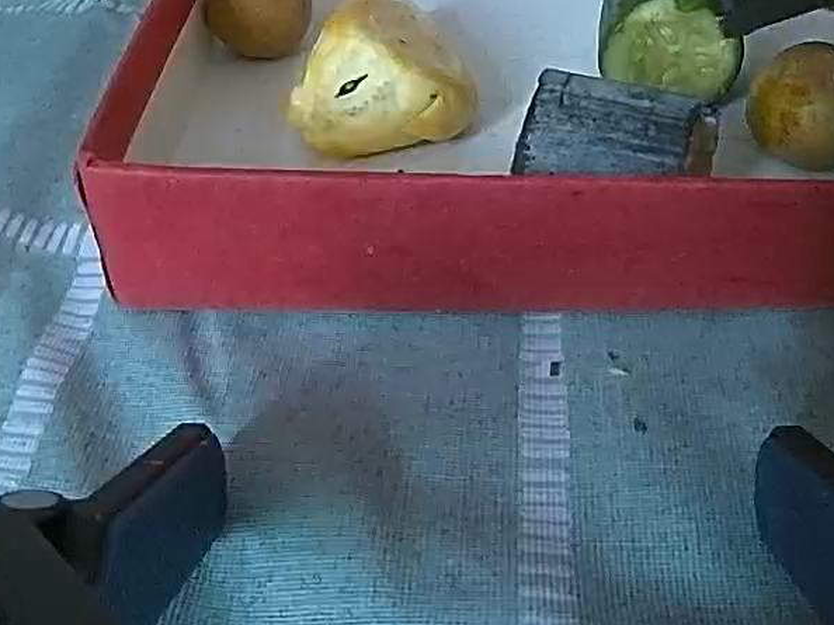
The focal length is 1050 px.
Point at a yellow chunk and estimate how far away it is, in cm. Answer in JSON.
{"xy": [379, 94], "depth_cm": 21.5}
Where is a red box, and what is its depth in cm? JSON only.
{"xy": [643, 228], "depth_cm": 17.9}
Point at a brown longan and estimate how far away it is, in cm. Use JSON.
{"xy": [257, 4], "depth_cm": 25.4}
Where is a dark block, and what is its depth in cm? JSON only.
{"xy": [615, 129], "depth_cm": 18.4}
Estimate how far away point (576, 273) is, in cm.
18.6
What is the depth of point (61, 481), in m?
0.158
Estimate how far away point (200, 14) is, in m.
0.256
